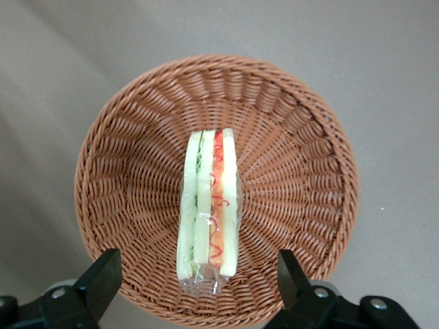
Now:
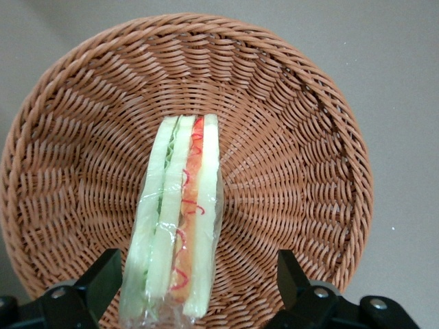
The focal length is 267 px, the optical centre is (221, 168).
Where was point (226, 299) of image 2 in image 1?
[247, 272]
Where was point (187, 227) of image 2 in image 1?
[218, 215]
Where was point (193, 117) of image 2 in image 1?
[214, 131]
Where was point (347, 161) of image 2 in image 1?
[336, 158]
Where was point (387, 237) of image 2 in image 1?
[378, 216]
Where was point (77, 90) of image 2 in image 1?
[125, 118]
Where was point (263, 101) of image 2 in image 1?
[268, 113]
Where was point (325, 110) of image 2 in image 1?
[316, 120]
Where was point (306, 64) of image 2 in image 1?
[300, 86]
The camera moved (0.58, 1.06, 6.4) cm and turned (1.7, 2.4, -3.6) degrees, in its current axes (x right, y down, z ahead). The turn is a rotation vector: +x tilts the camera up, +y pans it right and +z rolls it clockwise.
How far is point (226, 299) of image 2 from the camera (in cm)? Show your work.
Match in image 1: (247, 272)
Lens distortion: small
With the camera's turn undone = (247, 272) rotated by (-1.7, -2.4, 3.6) degrees = (229, 282)
Parallax in y = 282 - 299 = -17 px
Pixels from centre = 282 - 168 = 114 px
Depth = (focal length * move down - pixels from centre * move ahead) / parallax = (267 * 1.06 - 114 * 6.4) / (-17) = (283.02 - 729.6) / (-17) = -446.58 / (-17) = 26.3 cm
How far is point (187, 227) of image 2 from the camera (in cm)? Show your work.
Match in image 1: (218, 215)
Lens distortion: small
With the camera's turn undone = (218, 215) rotated by (-1.7, -2.4, 3.6) degrees = (204, 223)
Parallax in x = 204 - 187 = 17 px
Pixels from centre = 204 - 221 = -17 px
Depth = (focal length * move right - pixels from centre * move ahead) / parallax = (267 * 0.58 - (-17) * 6.4) / 17 = (154.86 - (-108.8)) / 17 = 263.66 / 17 = 15.5 cm
